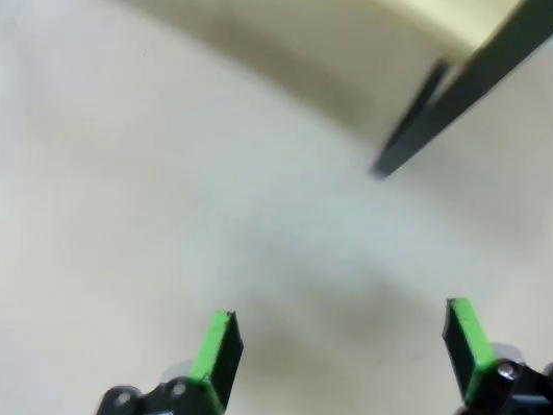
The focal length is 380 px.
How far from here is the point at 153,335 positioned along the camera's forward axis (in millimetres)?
234

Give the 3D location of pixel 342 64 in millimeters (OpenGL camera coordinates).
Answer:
(44, 97, -241)

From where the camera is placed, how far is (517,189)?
0.224 meters

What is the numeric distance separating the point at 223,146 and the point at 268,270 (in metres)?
0.084

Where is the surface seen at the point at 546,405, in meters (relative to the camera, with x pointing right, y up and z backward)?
(0.069, -0.051, -0.070)

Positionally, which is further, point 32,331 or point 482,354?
point 32,331

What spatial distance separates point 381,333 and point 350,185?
96 mm

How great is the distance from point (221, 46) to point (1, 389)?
0.341m

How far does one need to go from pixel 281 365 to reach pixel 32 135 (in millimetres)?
253

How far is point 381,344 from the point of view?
0.222 metres

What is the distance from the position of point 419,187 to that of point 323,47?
0.375 feet

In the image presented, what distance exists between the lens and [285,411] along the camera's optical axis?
22.3 cm

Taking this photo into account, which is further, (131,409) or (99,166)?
(99,166)

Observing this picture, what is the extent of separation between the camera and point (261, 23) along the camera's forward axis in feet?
0.815

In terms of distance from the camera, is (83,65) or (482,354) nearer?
(482,354)

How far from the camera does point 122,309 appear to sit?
0.238m

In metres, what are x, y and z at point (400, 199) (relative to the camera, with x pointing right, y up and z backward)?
(0.078, 0.005, -0.230)

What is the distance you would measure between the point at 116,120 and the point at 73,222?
0.079 m

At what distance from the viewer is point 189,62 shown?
9.80 inches

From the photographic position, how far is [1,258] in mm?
249

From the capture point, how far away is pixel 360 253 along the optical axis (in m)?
0.229
